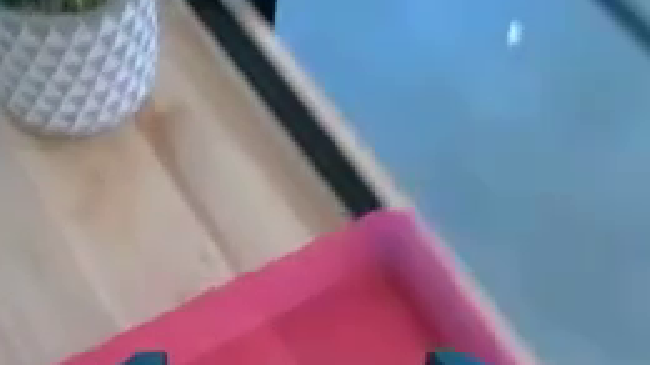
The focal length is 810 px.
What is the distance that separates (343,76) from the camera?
1.92 meters

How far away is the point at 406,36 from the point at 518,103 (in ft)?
1.02

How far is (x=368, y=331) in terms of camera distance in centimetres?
55.0

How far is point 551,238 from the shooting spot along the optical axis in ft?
5.79

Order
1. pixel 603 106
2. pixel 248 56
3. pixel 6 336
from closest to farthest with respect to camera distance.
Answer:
1. pixel 6 336
2. pixel 248 56
3. pixel 603 106

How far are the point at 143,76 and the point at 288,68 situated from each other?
0.12m

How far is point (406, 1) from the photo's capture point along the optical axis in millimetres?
2087

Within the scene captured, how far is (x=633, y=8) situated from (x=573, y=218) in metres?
0.70

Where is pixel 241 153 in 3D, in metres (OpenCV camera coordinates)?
(-0.065, -0.021, 0.614)

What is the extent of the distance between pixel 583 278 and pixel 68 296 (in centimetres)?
138.9

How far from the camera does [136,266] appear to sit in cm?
54.8

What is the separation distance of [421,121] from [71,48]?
142.1cm

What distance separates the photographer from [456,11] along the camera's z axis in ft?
6.87

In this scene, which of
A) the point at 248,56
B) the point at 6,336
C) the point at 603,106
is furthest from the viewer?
the point at 603,106

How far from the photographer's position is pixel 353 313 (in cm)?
55.5

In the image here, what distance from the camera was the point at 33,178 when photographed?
571 mm

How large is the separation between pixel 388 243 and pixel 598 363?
1.21m

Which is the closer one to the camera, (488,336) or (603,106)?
(488,336)

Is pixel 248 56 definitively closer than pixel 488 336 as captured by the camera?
No

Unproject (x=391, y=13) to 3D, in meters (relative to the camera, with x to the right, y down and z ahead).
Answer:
(0.153, -0.408, 2.052)

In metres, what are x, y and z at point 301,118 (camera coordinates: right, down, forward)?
(-0.020, -0.048, 0.629)

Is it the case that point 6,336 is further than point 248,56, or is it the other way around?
point 248,56

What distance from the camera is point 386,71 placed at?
1.95 metres
